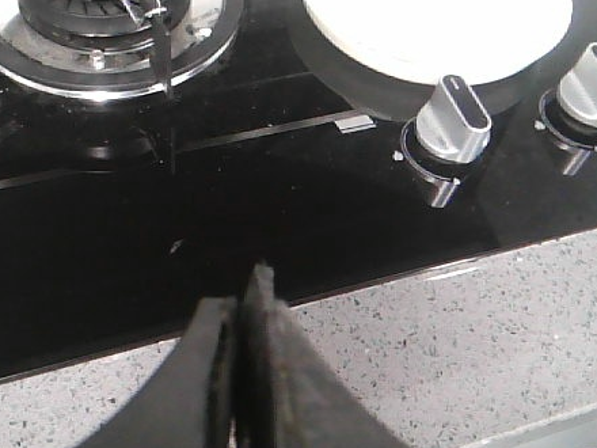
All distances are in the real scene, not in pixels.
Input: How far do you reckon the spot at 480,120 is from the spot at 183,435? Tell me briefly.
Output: 31.6 cm or so.
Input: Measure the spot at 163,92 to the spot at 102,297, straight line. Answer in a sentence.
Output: They're about 13.7 cm apart.
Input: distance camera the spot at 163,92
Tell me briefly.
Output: Maybe 39.3 cm.
